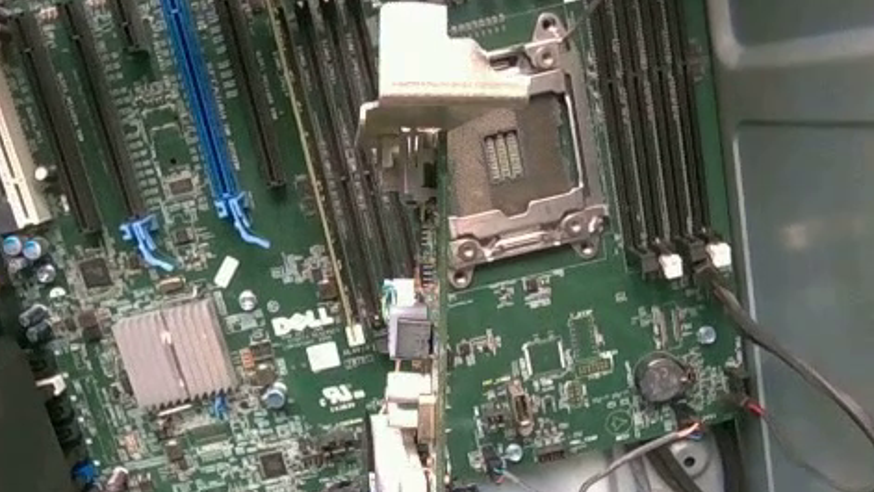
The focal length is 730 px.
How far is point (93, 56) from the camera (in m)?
0.29
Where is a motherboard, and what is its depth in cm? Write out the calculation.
Pixel: (147, 47)
Opposite edges: (3, 252), (709, 69)
Span in pixels = √((709 − 3)² + (252 − 69)²) = 729 px
Real span ≈ 30.6 cm
Depth = focal length × real span / span in pixels = 730 × 30.6 / 729 = 30.6 cm
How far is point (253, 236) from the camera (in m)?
0.30
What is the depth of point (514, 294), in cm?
32.2
